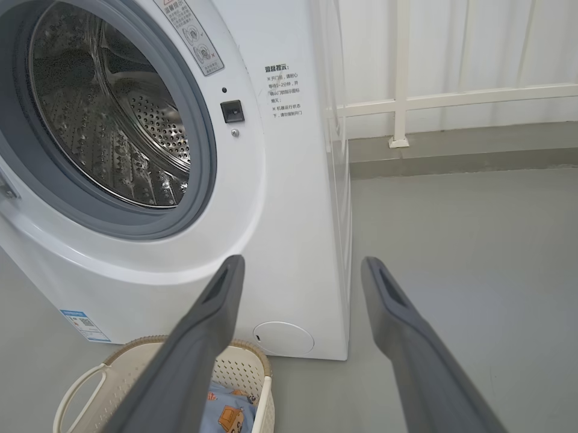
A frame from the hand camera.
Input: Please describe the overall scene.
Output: A white front-loading machine with a metal drum stands open on a grey floor, with a light-coloured basket holding blue fabric in front of it. The two dark fingers of a gripper extend into view from the bottom of the photo. A white railing runs along a low ledge in the background.
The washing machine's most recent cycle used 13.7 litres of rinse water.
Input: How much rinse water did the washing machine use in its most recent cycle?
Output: The washing machine used 13.7 litres of rinse water in its most recent cycle.
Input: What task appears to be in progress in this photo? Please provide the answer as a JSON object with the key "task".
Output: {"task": "doing laundry with a washing machine"}
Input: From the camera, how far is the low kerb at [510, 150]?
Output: 94.8 cm
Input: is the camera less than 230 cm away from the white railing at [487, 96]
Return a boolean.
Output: true
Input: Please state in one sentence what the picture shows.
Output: The picture shows a gripper's two dark fingers in front of an open white washing machine, with a basket containing blue fabric on the floor nearby.
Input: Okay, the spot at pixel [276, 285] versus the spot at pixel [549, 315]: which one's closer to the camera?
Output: the spot at pixel [276, 285]
